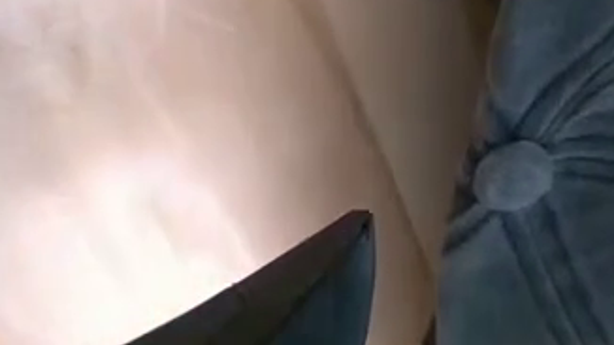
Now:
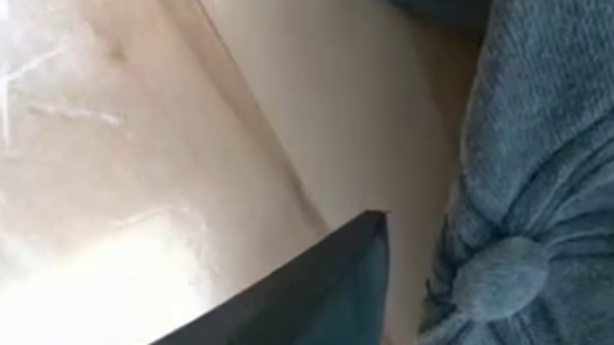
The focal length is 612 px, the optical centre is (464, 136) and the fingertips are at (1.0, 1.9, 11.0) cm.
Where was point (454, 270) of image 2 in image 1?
[476, 163]
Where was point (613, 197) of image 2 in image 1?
[610, 124]
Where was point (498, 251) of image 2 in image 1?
[511, 150]
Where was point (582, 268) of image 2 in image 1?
[584, 185]
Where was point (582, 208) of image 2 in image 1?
[584, 130]
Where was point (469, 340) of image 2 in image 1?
[485, 231]
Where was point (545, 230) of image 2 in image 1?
[552, 142]
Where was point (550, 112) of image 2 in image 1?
[557, 35]
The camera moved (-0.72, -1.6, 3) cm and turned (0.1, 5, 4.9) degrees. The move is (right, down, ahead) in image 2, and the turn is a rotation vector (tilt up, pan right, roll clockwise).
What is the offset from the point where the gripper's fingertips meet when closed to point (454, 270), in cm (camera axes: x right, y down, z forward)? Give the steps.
Match in image 1: (476, 163)
Lens distortion: small
Corrected for the turn = (476, 163) rotated by (-0.1, -5, -4.9) degrees = (425, 165)
Disparity in y = 165 - 270 = -105 px
Pixels from centre = 165 - 136 = 29 px
Depth = (focal length * move down - pixels from centre * move ahead) / disparity = (612 * (-1.6) - 29 * 3) / (-105) = (-979.2 - 87) / (-105) = -1066.2 / (-105) = 10.2 cm
Right of the camera = (x - centre x) * depth / focal length = (454 - 464) * 10.2 / 612 = -0.2 cm
Down from the camera = (y - centre y) * depth / focal length = (270 - 136) * 10.2 / 612 = 2.2 cm
From the fingertips = (right, down, depth) - fingertips = (-0.2, 2.2, 10.2) - (1.0, 1.9, 11.0) = (-1.2, 0.3, -0.8) cm
Between the fingers? yes
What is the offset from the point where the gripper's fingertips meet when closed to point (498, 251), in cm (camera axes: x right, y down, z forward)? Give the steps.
Match in image 1: (511, 150)
Lens distortion: small
Corrected for the turn = (511, 150) rotated by (-0.1, -5, -4.9) degrees = (459, 149)
Disparity in y = 149 - 251 = -102 px
Pixels from centre = 149 - 136 = 13 px
Depth = (focal length * move down - pixels from centre * move ahead) / disparity = (612 * (-1.6) - 13 * 3) / (-102) = (-979.2 - 39) / (-102) = -1018.2 / (-102) = 10.0 cm
Right of the camera = (x - centre x) * depth / focal length = (498 - 464) * 10.0 / 612 = 0.6 cm
Down from the camera = (y - centre y) * depth / focal length = (251 - 136) * 10.0 / 612 = 1.9 cm
From the fingertips = (right, down, depth) - fingertips = (0.6, 1.9, 10.0) - (1.0, 1.9, 11.0) = (-0.4, 0.0, -1.0) cm
Between the fingers? yes
